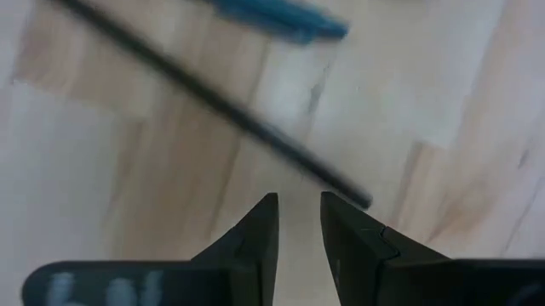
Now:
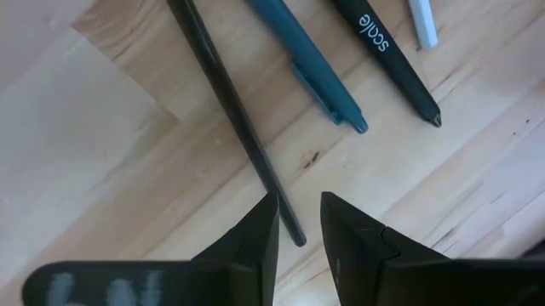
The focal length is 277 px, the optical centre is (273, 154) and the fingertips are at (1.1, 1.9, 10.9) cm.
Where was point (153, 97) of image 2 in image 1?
[110, 108]
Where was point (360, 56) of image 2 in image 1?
out of view
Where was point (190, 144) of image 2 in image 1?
[170, 137]
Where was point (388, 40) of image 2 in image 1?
out of view
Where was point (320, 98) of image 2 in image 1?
[275, 21]
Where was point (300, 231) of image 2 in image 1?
[357, 190]
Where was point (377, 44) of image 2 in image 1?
out of view
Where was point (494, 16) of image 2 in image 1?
out of view
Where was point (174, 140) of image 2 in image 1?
[152, 141]
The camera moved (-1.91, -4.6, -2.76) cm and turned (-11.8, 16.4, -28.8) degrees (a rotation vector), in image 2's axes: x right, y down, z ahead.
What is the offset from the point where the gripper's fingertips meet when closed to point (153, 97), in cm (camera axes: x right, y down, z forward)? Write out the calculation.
In image 1: (110, 108)
Lens distortion: small
Corrected for the turn = (110, 108) rotated by (11.8, -16.4, 28.8) degrees = (35, -98)
Parallax in y = -98 - 97 = -195 px
Pixels from centre = -98 - 154 = -252 px
Depth = (focal length * move down - pixels from centre * move ahead) / parallax = (277 * (-4.6) - (-252) * (-2.76)) / (-195) = (-1274.2 - 695.52) / (-195) = -1969.72 / (-195) = 10.1 cm
Right of the camera = (x - centre x) * depth / focal length = (153 - 273) * 10.1 / 277 = -4.4 cm
Down from the camera = (y - centre y) * depth / focal length = (97 - 154) * 10.1 / 277 = -2.1 cm
Offset = (right, down, depth) - fingertips = (-4.4, -2.1, 10.1) - (1.1, 1.9, 10.9) = (-5.5, -4.0, -0.8) cm
Between the fingers? no
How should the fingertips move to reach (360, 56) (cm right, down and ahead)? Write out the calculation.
In image 1: out of view, so can't triangulate
Depth ~ 12.1 cm
Right of the camera = (x - centre x) * depth / focal length = (360 - 273) * 12.1 / 277 = 3.8 cm
Down from the camera = (y - centre y) * depth / focal length = (56 - 154) * 12.1 / 277 = -4.3 cm
Offset = (right, down, depth) - fingertips = (3.8, -4.3, 12.1) - (1.1, 1.9, 10.9) = (2.7, -6.2, 1.2) cm
Between the fingers? no
